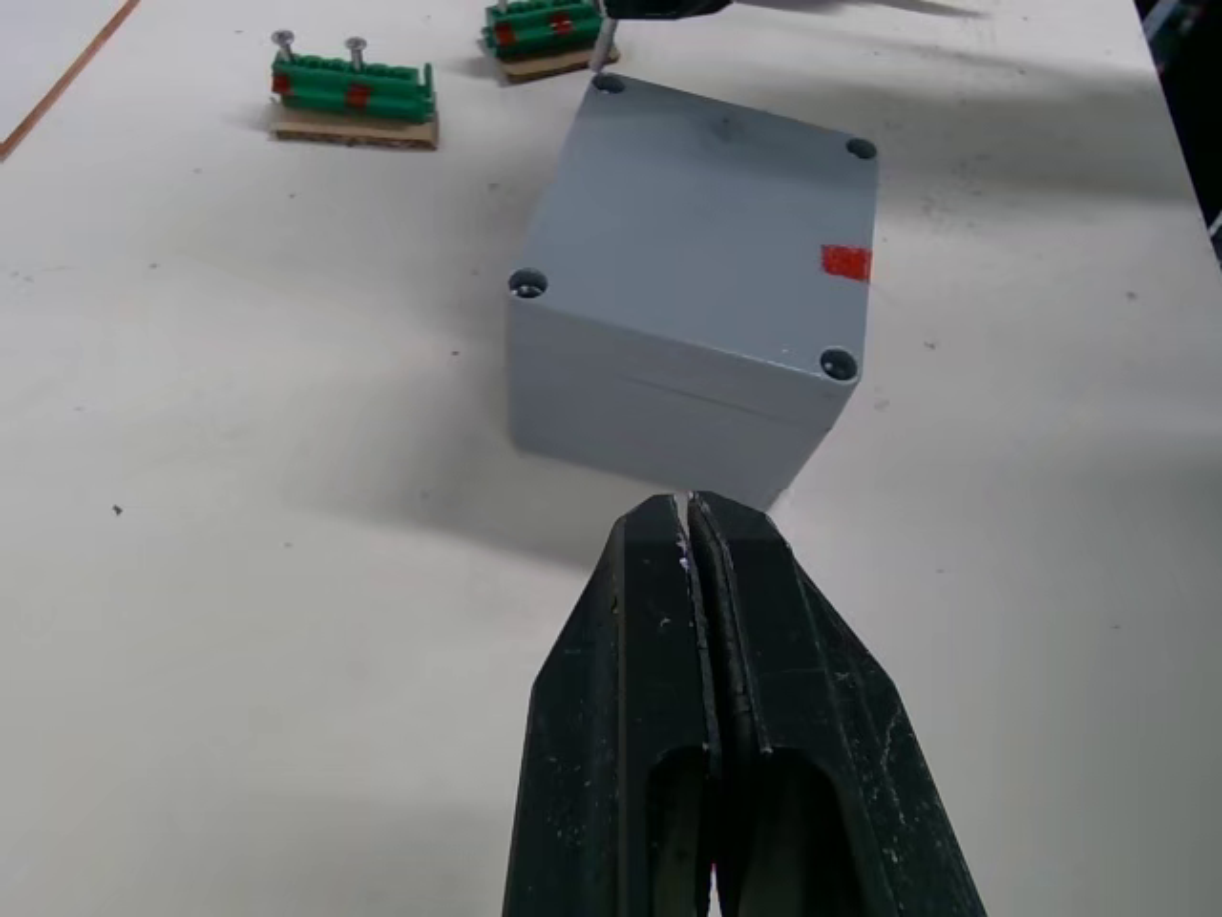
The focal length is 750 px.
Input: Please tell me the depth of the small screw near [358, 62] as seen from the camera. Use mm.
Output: 227 mm
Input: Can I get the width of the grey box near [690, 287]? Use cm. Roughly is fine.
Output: 7 cm
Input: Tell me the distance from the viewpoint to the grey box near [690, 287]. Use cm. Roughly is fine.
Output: 15 cm
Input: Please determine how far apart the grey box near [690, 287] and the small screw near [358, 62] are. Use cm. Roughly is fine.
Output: 15 cm
